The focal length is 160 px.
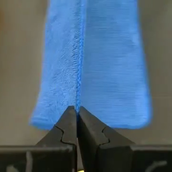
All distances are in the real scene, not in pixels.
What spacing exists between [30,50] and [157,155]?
0.23 m

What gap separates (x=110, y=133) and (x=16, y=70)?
192 millimetres

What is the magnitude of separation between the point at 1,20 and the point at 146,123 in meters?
0.27

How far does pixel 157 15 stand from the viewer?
0.28 m

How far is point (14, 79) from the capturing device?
21.4 cm

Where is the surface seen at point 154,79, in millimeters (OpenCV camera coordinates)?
(100, -10, 246)

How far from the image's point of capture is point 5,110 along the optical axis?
7.90 inches

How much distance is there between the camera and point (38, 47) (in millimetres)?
234

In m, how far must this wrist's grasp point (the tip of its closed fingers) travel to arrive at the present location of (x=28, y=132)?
0.12

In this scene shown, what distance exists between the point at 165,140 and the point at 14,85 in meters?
0.22

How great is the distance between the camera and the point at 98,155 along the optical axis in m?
0.06

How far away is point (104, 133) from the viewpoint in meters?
0.07

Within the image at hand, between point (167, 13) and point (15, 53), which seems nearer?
point (15, 53)

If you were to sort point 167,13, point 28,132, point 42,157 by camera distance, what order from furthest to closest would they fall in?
1. point 167,13
2. point 28,132
3. point 42,157

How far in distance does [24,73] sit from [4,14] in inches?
4.45

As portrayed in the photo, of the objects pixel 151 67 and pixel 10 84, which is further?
pixel 151 67

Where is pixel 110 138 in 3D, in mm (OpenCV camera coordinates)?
(10, 21, 65)

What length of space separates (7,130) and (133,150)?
7.86 inches

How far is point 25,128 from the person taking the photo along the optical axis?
0.652 feet

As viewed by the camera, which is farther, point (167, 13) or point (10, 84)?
point (167, 13)

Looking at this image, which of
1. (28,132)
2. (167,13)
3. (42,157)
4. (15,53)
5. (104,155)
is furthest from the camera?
(167,13)

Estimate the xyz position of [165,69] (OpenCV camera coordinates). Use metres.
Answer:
(0.117, -0.024, 0.253)

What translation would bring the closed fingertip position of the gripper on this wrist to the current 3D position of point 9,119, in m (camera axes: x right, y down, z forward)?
(-0.098, 0.026, 0.089)

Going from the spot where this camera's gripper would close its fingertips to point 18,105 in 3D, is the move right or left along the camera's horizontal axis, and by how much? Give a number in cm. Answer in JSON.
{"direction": "left", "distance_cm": 8.7}

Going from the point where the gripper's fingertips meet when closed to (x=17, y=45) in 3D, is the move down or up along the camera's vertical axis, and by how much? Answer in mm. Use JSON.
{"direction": "up", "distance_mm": 84}

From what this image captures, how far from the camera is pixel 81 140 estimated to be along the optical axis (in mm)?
86

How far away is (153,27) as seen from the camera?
0.27 metres
